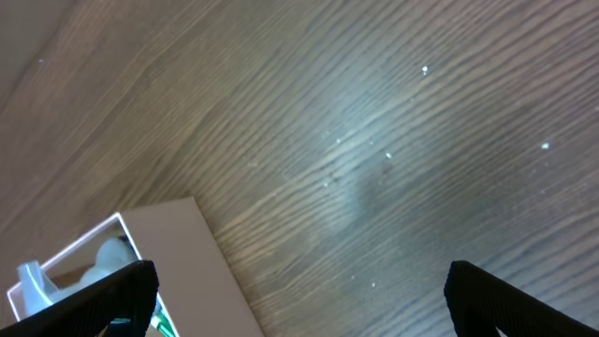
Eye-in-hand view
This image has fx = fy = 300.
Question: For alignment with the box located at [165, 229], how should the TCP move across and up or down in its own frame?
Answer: The gripper should go 13.2 cm to the left and 11.1 cm down.

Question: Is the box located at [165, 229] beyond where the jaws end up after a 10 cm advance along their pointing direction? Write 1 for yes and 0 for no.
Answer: 1

